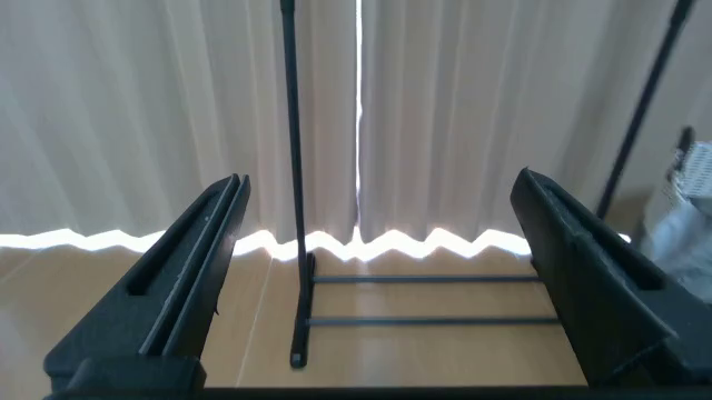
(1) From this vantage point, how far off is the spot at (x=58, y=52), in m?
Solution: 0.953
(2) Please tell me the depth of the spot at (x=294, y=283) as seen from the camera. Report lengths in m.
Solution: 1.090
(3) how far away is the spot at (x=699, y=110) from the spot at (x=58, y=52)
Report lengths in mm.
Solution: 1773
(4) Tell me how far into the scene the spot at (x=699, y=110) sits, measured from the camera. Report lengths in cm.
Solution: 101.5
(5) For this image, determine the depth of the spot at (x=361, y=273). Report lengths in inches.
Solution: 45.1
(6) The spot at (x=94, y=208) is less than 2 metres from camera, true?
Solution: Yep
